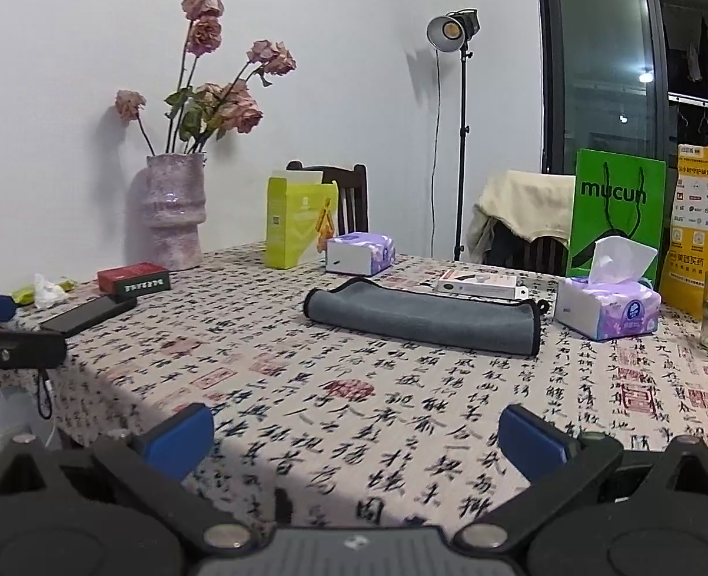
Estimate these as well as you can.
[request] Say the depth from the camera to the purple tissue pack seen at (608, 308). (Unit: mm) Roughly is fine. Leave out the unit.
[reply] 495
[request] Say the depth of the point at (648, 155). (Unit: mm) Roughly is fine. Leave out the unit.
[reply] 1801
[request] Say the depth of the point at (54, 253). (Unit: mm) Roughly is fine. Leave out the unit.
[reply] 703
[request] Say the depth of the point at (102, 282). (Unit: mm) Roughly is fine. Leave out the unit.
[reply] 676
